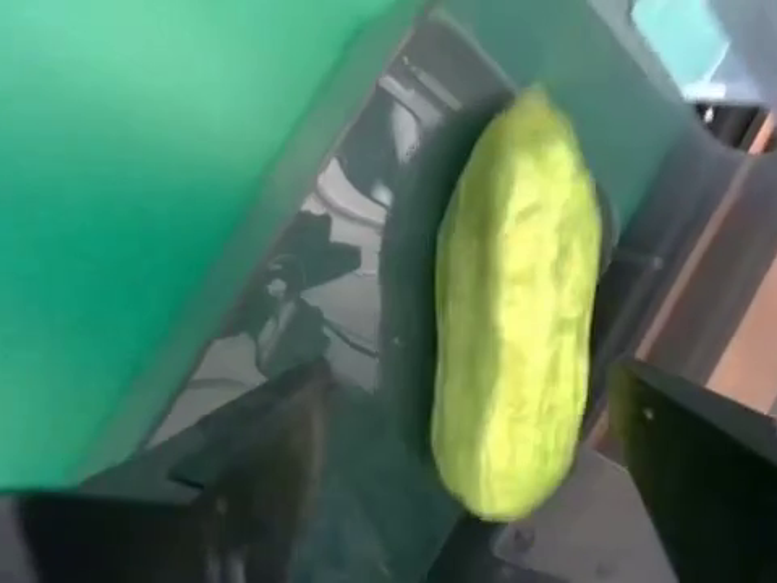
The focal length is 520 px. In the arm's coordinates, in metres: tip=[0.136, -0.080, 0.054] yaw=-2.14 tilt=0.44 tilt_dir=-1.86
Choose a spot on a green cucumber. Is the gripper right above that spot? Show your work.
Green cucumber: pixel (517, 308)
Spot straight below the gripper: (372, 303)
Gap right in the picture ≈ 0.025 m
Gap up in the picture ≈ 0.007 m
Picture right, in the arm's axes = (cos(yaw), sin(yaw)) = (cos(-2.14), sin(-2.14)) = (-0.539, -0.842)
Picture up, in the arm's axes = (-sin(yaw), cos(yaw)) = (0.842, -0.539)
Move = gap right × picture right + gap up × picture up = 0.025 × (-0.539, -0.842) + 0.007 × (0.842, -0.539) = (-0.008, -0.025) m
Target = tip + move = (0.136, -0.080) + (-0.008, -0.025) = (0.128, -0.105) m
Distance to move = √((-0.008)² + (-0.025)²) = 0.026 m
Lined up (within 0.02 m)? 0.026 ≥ 0.02, so no
